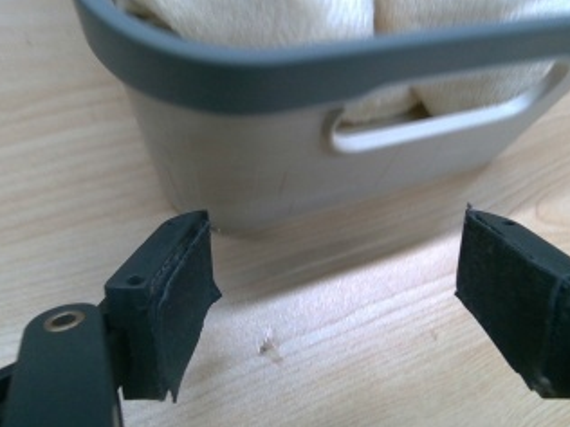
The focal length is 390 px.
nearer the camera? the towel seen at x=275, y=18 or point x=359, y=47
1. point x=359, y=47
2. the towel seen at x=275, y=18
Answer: 1
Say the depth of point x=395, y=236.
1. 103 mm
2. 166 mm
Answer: 2
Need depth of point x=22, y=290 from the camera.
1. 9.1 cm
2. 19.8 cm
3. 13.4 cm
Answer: 3
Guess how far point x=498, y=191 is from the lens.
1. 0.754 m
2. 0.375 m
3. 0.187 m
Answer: 3
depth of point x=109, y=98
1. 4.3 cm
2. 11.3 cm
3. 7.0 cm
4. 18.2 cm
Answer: 4
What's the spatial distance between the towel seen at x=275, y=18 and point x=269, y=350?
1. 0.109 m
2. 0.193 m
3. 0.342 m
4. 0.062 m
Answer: 1
